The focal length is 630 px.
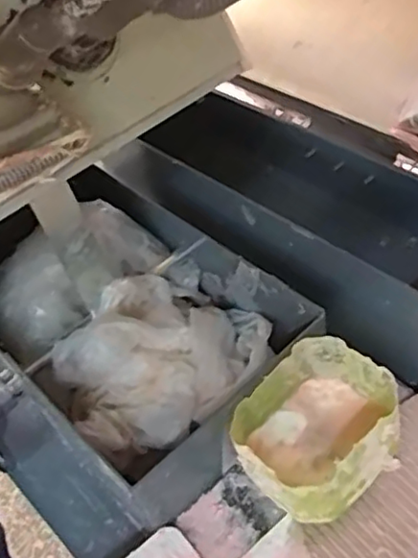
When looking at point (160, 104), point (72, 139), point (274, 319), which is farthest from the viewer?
point (274, 319)

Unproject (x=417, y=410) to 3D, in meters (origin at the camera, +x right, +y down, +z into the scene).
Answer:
(0.138, 0.087, 0.411)

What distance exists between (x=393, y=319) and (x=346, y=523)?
0.448 feet

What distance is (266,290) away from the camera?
1.482ft

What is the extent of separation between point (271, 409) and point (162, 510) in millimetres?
92

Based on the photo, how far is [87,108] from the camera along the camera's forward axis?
28.8cm

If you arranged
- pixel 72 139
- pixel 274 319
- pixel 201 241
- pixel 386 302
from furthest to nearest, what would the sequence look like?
pixel 201 241 > pixel 274 319 > pixel 386 302 > pixel 72 139

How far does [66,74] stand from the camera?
281 mm

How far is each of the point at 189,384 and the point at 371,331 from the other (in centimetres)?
13.8

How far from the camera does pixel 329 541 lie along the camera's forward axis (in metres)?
0.370

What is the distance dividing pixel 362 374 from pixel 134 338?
0.159m

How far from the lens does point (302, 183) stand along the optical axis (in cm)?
66.9

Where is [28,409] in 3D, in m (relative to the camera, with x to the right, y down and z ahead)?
(-0.149, 0.108, 0.532)

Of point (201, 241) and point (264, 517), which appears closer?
point (264, 517)

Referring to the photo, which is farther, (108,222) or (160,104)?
(108,222)

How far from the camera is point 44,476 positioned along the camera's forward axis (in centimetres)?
47.8

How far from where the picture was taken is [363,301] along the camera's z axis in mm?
443

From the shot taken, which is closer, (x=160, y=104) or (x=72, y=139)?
(x=72, y=139)

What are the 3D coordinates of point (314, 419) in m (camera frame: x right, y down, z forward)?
(0.069, 0.091, 0.405)

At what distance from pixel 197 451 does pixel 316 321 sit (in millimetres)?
112

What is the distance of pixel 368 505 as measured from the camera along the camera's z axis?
1.247ft

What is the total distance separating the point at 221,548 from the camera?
1.240 feet

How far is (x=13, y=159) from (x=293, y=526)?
265 millimetres
